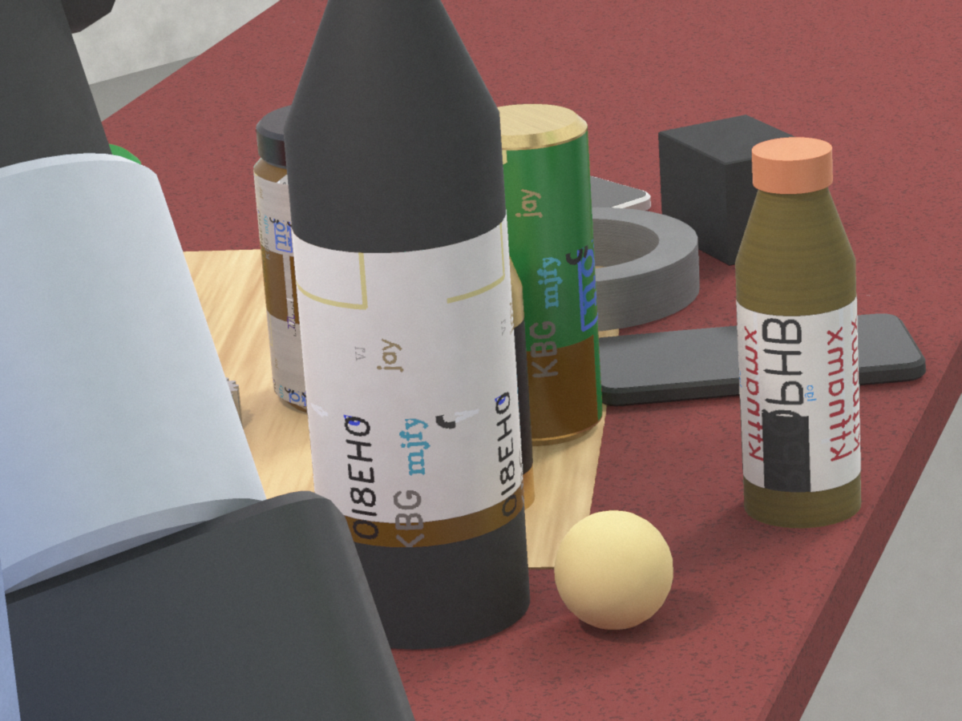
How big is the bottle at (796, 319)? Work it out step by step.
True span ≈ 15.0 cm
Edge pixels: (792, 138), (802, 527)
Span in the image = √((802 − 792)² + (527 − 138)²) = 389 px
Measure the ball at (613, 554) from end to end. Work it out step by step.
True span ≈ 4.2 cm
Edge pixels: (613, 511), (613, 629)
Span in the image = 629 − 511 = 118 px
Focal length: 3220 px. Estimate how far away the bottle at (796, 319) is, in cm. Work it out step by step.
Depth = focal length × true span / span in the image = 3220 × 15.0 / 389 = 124.2 cm
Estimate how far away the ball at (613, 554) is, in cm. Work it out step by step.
Depth = focal length × true span / span in the image = 3220 × 4.2 / 118 = 114.6 cm
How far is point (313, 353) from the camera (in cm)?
113.6
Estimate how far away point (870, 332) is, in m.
1.411
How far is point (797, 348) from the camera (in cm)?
121.3
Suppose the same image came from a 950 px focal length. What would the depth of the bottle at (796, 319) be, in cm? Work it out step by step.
Depth = focal length × true span / span in the image = 950 × 15.0 / 389 = 36.6 cm
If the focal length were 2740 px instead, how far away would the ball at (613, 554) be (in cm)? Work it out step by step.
Depth = focal length × true span / span in the image = 2740 × 4.2 / 118 = 97.5 cm
